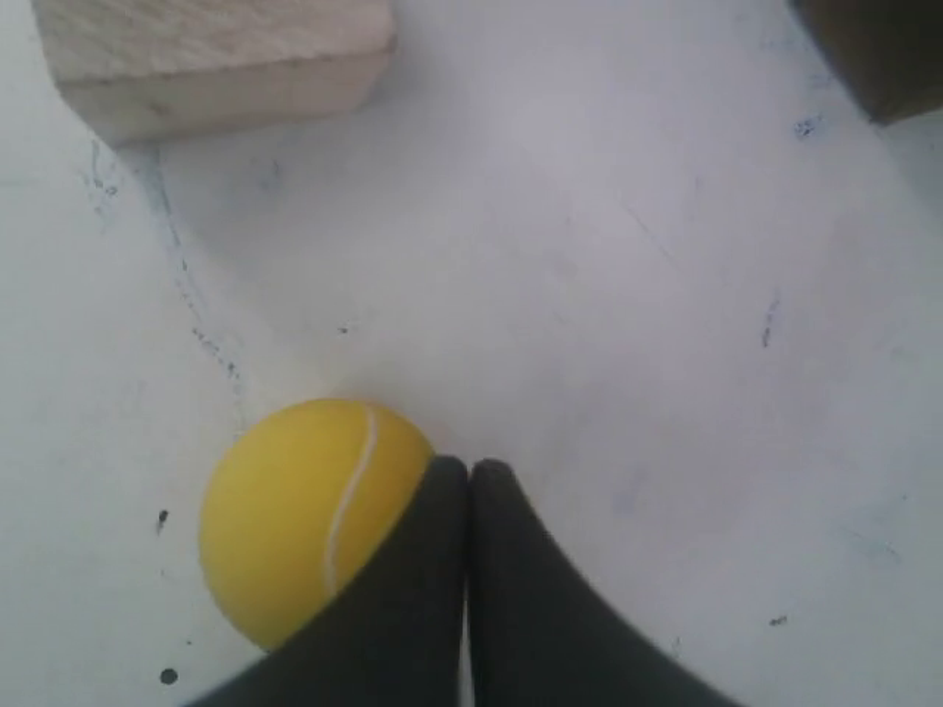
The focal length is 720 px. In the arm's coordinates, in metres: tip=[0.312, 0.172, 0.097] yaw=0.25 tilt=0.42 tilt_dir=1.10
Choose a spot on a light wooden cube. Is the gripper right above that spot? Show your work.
Light wooden cube: pixel (152, 69)
Where the gripper would land: (372, 419)
Offset right in the picture ≈ -0.050 m
Offset up in the picture ≈ 0.074 m
Picture right, in the arm's axes = (cos(yaw), sin(yaw)) = (cos(0.25), sin(0.25)) = (0.969, 0.247)
Picture up, in the arm's axes = (-sin(yaw), cos(yaw)) = (-0.247, 0.969)
Move = offset right × picture right + offset up × picture up = -0.050 × (0.969, 0.247) + 0.074 × (-0.247, 0.969) = (-0.067, 0.059) m
Goal = tip + move = (0.312, 0.172) + (-0.067, 0.059) = (0.245, 0.231) m
Length of the move = √((-0.067)² + 0.059²) = 0.089 m
Lined up (within 0.02 m)? 0.089 ≥ 0.02, so no
